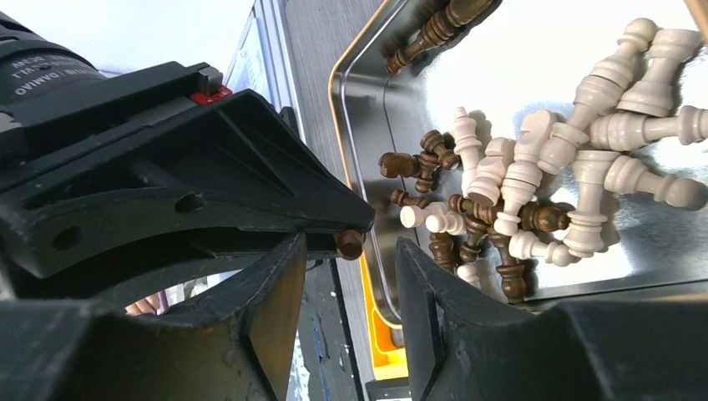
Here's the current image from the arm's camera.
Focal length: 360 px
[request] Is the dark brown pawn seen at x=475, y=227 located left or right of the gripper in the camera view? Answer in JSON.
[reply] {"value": "right"}
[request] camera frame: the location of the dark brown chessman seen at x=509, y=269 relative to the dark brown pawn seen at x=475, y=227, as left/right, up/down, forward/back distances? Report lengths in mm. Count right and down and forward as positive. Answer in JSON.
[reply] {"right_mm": 13, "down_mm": 21, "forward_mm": -16}
